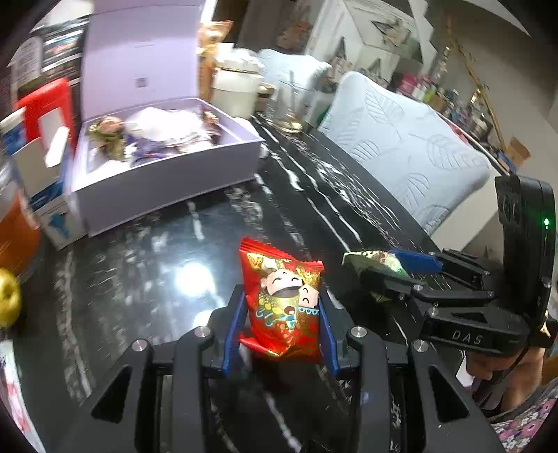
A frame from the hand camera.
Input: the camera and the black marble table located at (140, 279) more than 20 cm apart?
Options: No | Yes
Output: No
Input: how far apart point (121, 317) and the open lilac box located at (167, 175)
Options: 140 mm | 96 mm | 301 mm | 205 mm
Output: 140 mm
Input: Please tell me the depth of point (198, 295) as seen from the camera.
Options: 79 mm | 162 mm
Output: 162 mm
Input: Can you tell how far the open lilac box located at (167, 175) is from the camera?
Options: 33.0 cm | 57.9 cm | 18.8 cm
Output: 18.8 cm
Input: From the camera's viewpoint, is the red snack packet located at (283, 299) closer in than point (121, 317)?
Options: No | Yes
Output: Yes
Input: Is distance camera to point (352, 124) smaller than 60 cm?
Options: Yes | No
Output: Yes
